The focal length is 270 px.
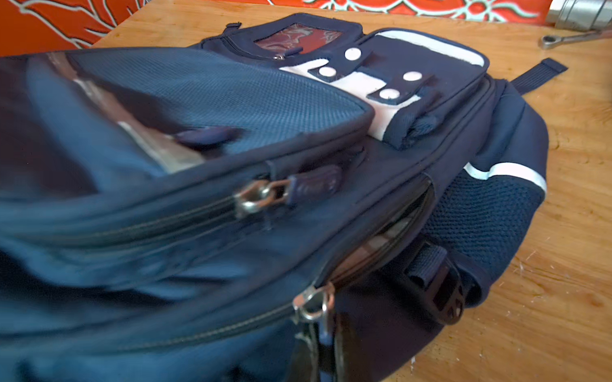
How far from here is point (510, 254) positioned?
153mm

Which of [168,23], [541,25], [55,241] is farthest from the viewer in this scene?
[168,23]

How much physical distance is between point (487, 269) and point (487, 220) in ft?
0.09

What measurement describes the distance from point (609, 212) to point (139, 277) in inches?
12.90

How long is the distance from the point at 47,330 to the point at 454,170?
0.18 metres

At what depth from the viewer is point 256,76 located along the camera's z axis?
0.17 meters

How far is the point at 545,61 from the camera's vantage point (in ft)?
0.98

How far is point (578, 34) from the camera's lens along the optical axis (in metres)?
0.31

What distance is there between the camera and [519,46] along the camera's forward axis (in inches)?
12.65

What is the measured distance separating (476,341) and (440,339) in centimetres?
2.5

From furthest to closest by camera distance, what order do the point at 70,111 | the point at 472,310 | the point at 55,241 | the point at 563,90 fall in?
the point at 563,90 → the point at 472,310 → the point at 70,111 → the point at 55,241

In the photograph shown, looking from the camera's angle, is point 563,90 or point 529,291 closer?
point 529,291

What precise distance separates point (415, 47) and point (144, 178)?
0.810 feet

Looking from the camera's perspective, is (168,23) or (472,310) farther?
(168,23)

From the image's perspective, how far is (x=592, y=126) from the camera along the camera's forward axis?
0.25 meters

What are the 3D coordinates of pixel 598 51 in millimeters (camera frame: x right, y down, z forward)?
(354, -158, 289)

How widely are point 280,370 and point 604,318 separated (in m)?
0.23

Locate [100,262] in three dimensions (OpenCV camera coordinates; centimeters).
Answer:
(-5.4, 1.8, 7.9)

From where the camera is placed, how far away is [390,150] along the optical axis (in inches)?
5.73

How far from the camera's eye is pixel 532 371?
7.01 inches

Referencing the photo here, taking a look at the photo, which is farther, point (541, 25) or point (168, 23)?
point (168, 23)

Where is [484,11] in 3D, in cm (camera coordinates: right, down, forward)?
(27.6, -26.0, 38.1)

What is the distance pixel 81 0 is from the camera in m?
0.59
